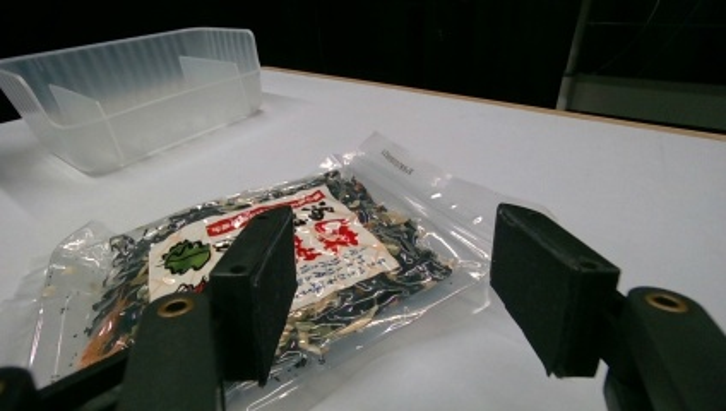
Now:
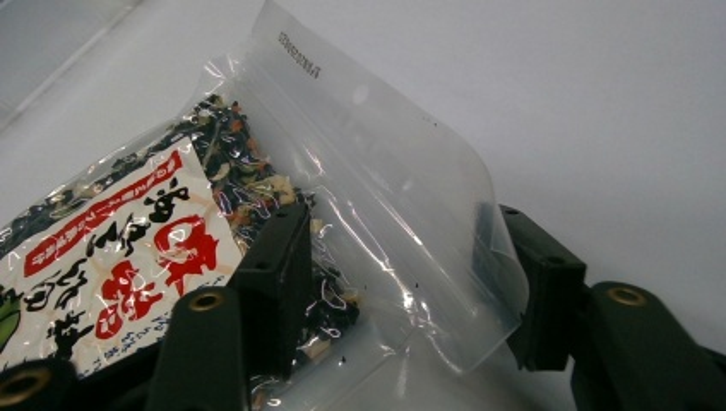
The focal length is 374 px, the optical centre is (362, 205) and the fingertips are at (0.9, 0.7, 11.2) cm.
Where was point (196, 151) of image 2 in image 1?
[331, 193]
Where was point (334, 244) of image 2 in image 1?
[432, 242]
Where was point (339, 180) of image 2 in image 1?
[432, 217]
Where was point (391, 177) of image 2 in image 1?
[465, 218]
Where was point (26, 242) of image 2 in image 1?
[201, 218]
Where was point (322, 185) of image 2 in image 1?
[421, 218]
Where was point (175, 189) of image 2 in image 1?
[324, 206]
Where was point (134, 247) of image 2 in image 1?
[297, 229]
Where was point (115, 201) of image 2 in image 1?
[275, 207]
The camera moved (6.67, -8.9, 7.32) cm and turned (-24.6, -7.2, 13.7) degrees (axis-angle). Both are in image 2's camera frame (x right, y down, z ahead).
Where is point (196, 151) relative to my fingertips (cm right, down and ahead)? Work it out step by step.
Match in image 1: (331, 193)
Lens distortion: small
Without the rotation = (331, 193) rotated by (24.6, 7.2, -13.7) degrees = (355, 24)
Parallax in x = 355 - 196 = 159 px
Pixels from centre = 355 - 362 = -7 px
Depth = (focal length * move right - pixels from centre * move ahead) / parallax = (374 * 6.67 - (-7) * 7.32) / 159 = (2494.58 - (-51.24)) / 159 = 2545.82 / 159 = 16.0 cm
Right of the camera = (x - centre x) * depth / focal length = (196 - 362) * 16.0 / 374 = -7.1 cm
Down from the camera = (y - centre y) * depth / focal length = (151 - 205) * 16.0 / 374 = -2.3 cm
From the fingertips = (right, down, depth) - fingertips = (-7.1, -2.3, 16.0) - (0.9, 0.7, 11.2) = (-8.0, -3.0, 4.8) cm
Between the fingers? no
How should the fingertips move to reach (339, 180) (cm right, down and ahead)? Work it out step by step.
Match in image 1: (432, 217)
Lens distortion: small
Without the rotation = (432, 217) rotated by (24.6, 7.2, -13.7) degrees = (472, 21)
Parallax in y = 21 - 180 = -159 px
Pixels from centre = 21 - 205 = -184 px
Depth = (focal length * move down - pixels from centre * move ahead) / parallax = (374 * (-8.9) - (-184) * 7.32) / (-159) = (-3328.6 - (-1346.88)) / (-159) = -1981.72 / (-159) = 12.5 cm
Right of the camera = (x - centre x) * depth / focal length = (339 - 362) * 12.5 / 374 = -0.8 cm
Down from the camera = (y - centre y) * depth / focal length = (180 - 205) * 12.5 / 374 = -0.8 cm
From the fingertips = (right, down, depth) - fingertips = (-0.8, -0.8, 12.5) - (0.9, 0.7, 11.2) = (-1.7, -1.5, 1.3) cm
Between the fingers? no
